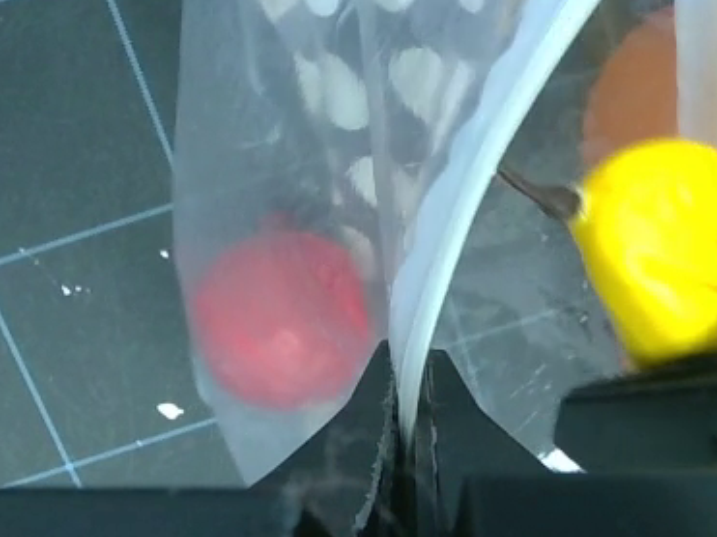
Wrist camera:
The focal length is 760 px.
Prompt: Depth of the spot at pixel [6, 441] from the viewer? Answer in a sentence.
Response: The camera is separated from the spot at pixel [6, 441] by 39.3cm.

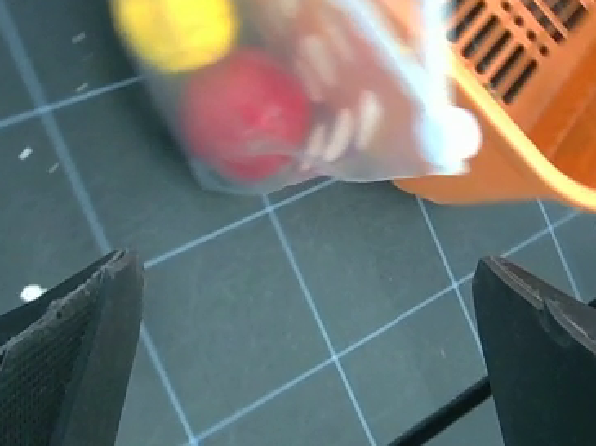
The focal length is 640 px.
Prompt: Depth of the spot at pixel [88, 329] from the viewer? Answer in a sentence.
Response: The camera is separated from the spot at pixel [88, 329] by 11.5cm.

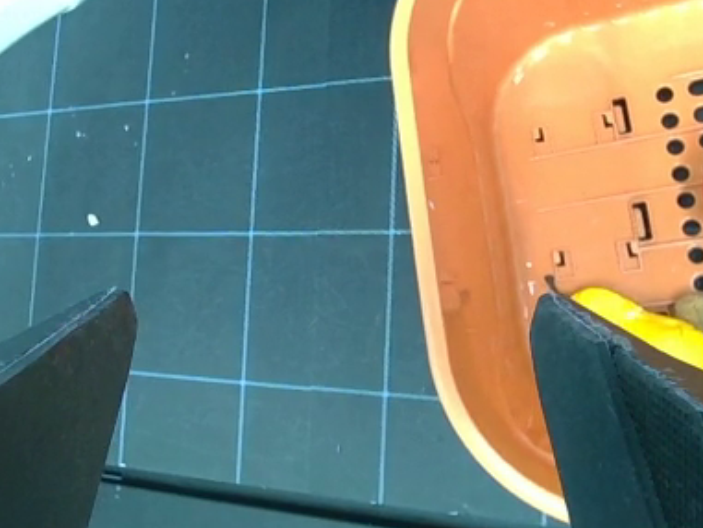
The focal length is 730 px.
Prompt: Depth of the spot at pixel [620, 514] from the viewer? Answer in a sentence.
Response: The camera is separated from the spot at pixel [620, 514] by 10.7cm.

